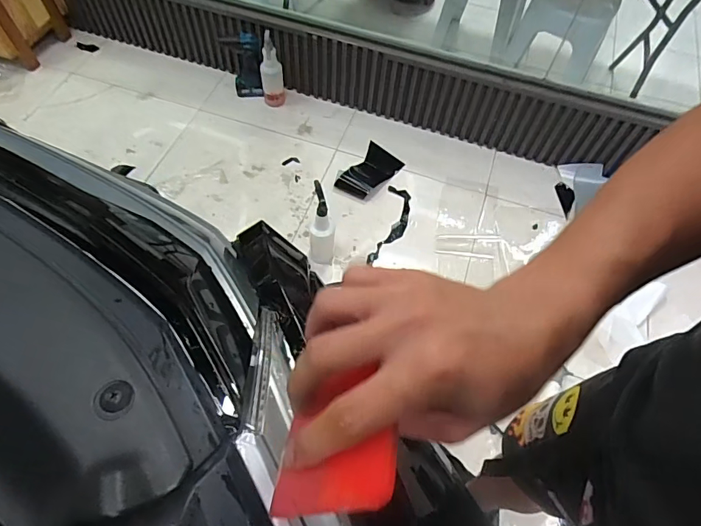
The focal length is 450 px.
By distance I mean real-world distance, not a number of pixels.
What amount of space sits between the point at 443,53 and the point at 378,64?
24.1 cm

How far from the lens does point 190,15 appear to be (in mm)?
1754

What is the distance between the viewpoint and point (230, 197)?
1665 millimetres

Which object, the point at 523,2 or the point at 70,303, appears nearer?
the point at 70,303

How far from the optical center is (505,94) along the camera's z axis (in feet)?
5.069

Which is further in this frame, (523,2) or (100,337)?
(523,2)

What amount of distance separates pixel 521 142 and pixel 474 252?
0.534m

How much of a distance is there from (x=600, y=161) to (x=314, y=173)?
105.4 centimetres

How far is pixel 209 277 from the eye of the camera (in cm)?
37.5

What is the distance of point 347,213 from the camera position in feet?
5.290

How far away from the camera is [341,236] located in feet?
5.073

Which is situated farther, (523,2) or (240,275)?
(523,2)

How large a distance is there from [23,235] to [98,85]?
188.2cm

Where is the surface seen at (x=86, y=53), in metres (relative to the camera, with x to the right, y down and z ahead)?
(-1.132, -0.897, 1.932)

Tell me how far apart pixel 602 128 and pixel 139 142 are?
1683 mm

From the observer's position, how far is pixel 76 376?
0.266 meters

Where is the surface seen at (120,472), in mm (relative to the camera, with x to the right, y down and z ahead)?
(-116, 106, 228)

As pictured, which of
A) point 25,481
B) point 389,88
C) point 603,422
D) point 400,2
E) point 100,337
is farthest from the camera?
point 400,2

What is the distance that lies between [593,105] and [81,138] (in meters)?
1.871

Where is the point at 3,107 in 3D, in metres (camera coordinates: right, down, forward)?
(-1.350, -0.606, 1.753)

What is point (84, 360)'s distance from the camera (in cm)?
27.2

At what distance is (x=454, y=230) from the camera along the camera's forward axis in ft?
5.273

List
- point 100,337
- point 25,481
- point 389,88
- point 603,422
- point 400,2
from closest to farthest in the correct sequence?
point 25,481 < point 100,337 < point 603,422 < point 389,88 < point 400,2
